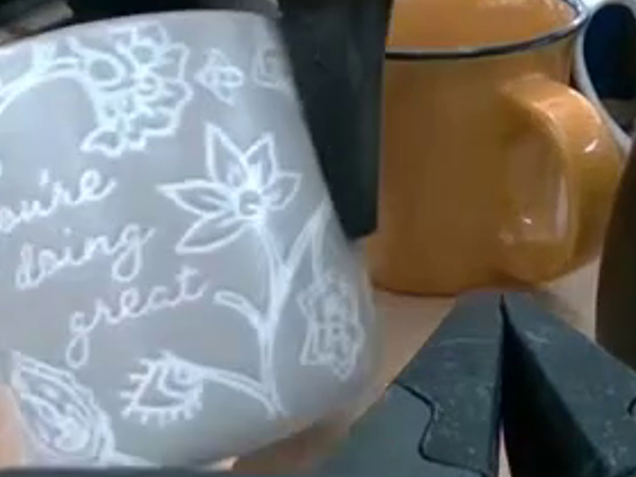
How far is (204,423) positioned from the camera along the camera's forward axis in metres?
0.155

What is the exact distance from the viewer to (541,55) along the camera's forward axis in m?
0.220

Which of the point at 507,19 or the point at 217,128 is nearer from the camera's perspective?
the point at 217,128

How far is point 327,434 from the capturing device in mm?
200

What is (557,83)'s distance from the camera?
0.225 metres

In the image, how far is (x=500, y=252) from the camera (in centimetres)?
25.1

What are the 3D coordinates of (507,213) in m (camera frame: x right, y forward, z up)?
(0.064, 0.244, 0.008)

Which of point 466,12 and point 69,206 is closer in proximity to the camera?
point 69,206

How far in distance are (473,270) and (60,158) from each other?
155 mm

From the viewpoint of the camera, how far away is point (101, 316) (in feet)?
0.491

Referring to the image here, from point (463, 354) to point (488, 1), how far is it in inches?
8.47

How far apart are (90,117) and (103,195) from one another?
14 millimetres

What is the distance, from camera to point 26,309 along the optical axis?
0.496ft

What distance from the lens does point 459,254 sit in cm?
25.4

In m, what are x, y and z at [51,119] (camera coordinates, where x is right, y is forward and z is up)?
(-0.048, 0.142, 0.022)

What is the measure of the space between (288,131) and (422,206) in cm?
9.4

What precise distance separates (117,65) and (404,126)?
0.114 m

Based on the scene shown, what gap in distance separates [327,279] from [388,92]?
8.6 centimetres

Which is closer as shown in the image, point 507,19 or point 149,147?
point 149,147

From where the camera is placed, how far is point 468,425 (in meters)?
0.065

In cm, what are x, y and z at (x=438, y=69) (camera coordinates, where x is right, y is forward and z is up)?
(3.8, 22.2, 5.2)
